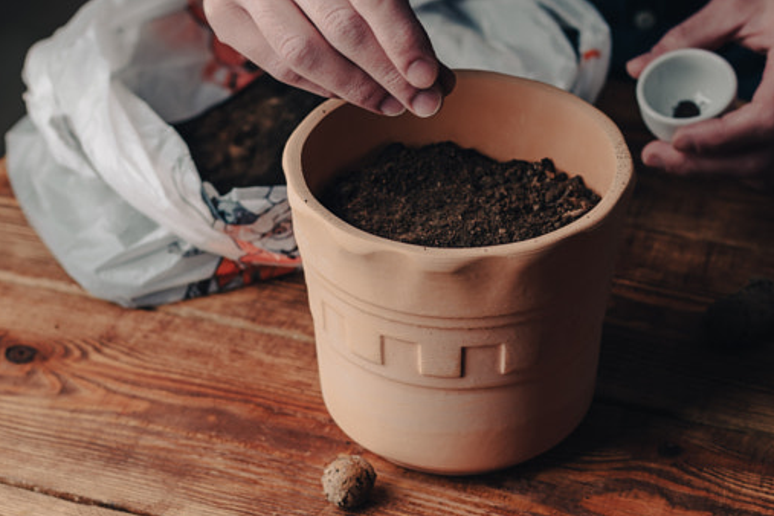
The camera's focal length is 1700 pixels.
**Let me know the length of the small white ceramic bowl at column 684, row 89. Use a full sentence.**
The true length of the small white ceramic bowl at column 684, row 89, not its pixel size, is 0.051m.

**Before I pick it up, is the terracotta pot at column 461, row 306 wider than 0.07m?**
Yes.

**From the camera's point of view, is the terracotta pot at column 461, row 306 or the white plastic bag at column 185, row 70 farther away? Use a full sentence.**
Of the two, the white plastic bag at column 185, row 70 and the terracotta pot at column 461, row 306, the farther is the white plastic bag.

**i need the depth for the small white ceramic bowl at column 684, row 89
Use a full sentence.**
The estimated depth of the small white ceramic bowl at column 684, row 89 from the camera is 0.857m.

